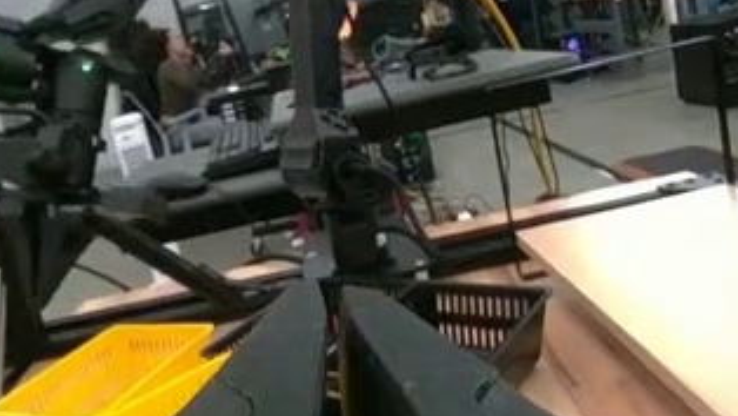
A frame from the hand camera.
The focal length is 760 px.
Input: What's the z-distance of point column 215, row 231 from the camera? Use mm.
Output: around 1066 millimetres
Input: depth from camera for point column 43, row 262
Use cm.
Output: around 59.1 centimetres
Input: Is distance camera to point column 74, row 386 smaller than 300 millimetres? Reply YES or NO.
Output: NO
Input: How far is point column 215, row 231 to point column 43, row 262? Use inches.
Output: around 18.8 inches
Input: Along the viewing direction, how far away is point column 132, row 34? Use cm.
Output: around 62.5 centimetres
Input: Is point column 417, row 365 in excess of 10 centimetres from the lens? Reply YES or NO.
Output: NO
